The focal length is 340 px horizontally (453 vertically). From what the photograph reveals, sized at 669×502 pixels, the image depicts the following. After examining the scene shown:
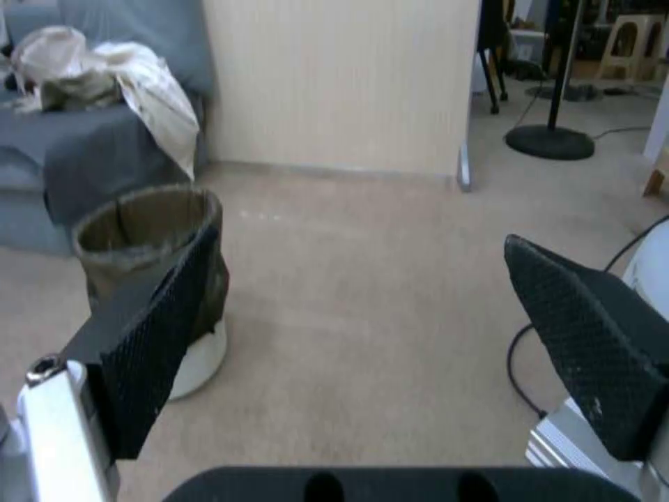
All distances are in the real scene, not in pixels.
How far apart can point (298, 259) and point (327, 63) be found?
70.0 centimetres

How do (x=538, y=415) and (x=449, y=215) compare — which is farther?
(x=449, y=215)

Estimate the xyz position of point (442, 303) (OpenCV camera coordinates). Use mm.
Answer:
(258, 93, 818)

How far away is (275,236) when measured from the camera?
108.0cm

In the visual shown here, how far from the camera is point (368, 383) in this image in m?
0.645

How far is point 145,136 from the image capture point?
1179 millimetres

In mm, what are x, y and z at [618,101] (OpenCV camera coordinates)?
(2048, -816, 2428)

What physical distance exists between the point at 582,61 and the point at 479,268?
12.633 ft

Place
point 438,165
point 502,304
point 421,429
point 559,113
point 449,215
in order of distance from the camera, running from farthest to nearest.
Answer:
point 559,113
point 438,165
point 449,215
point 502,304
point 421,429

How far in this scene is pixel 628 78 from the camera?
9.673 feet

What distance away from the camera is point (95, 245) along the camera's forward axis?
61.0 centimetres

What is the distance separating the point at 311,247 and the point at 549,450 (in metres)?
0.692

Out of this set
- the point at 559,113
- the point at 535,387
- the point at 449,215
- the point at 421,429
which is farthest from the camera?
the point at 559,113

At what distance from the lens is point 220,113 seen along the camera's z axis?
152.4cm

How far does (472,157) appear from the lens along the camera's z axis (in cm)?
159.1

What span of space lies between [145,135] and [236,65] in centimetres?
45.6

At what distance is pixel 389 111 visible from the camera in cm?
137.8

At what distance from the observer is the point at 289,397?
2.054ft

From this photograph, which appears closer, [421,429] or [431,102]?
[421,429]

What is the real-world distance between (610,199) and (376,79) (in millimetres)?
924

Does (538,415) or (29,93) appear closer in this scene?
(538,415)

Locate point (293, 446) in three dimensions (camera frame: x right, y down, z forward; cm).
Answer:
(-6.6, 23.7, 55.1)

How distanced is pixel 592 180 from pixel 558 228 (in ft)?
1.534
